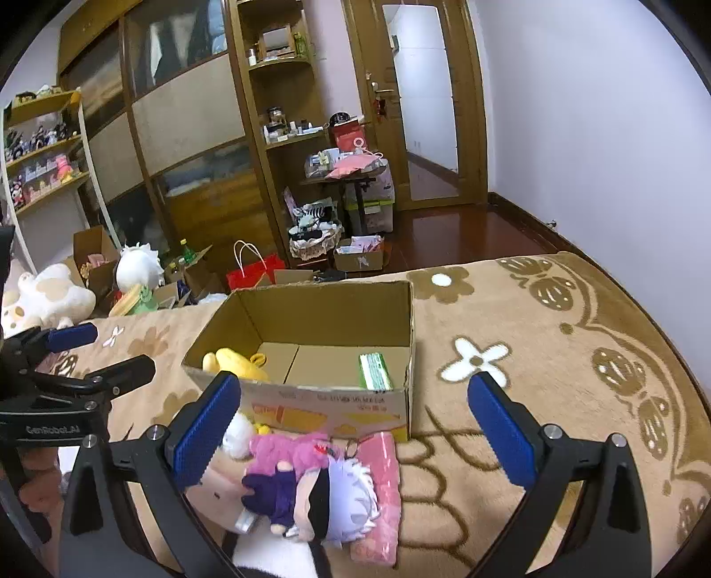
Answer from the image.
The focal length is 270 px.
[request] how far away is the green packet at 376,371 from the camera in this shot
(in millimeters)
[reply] 274 mm
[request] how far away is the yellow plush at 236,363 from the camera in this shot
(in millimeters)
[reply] 275 mm
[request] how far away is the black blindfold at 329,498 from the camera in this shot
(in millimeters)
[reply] 168 mm
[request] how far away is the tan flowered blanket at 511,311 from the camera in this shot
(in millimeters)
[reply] 369 mm
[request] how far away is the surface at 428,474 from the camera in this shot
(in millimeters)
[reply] 223 mm
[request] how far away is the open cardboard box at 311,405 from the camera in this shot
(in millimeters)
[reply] 233 mm
